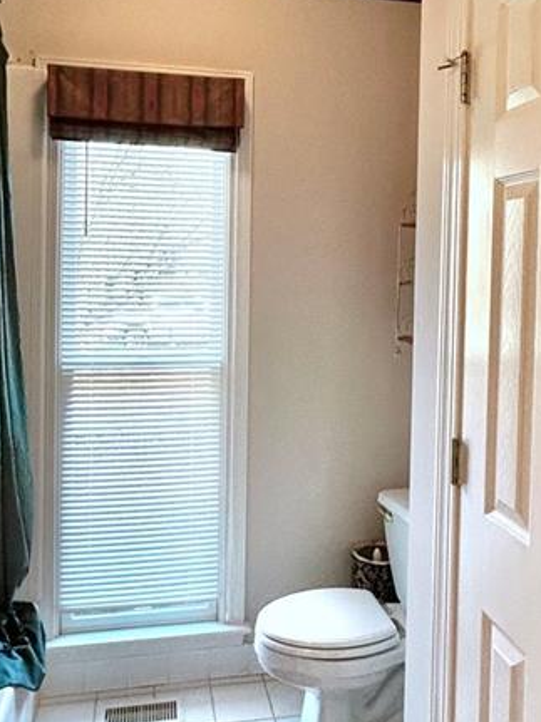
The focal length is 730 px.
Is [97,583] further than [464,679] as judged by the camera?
Yes

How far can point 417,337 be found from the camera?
5.31ft

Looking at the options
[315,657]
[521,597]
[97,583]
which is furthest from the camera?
[97,583]

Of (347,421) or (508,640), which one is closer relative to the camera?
(508,640)

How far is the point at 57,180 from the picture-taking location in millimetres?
2555

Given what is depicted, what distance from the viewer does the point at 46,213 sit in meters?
2.54

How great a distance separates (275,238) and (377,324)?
492mm

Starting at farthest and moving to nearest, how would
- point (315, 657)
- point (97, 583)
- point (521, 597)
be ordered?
point (97, 583) > point (315, 657) > point (521, 597)

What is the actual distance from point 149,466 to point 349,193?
1220mm

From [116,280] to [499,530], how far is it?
1759mm

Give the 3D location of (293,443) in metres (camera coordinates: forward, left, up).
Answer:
(2.70, -0.09, -0.31)

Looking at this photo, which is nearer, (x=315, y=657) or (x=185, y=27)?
(x=315, y=657)

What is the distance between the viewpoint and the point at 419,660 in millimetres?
1536

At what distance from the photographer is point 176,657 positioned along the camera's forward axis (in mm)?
2572

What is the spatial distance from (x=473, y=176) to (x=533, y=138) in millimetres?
219

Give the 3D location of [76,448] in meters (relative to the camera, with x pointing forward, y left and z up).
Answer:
(2.55, 0.68, -0.31)

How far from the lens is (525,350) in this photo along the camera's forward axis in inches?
45.8

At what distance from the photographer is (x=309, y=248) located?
2715mm

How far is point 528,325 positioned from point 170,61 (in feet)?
6.21

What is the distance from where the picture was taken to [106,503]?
2.57 metres

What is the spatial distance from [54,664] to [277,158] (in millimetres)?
1948

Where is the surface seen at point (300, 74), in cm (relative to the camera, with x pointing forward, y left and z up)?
(272, -11, 98)

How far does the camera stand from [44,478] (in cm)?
250
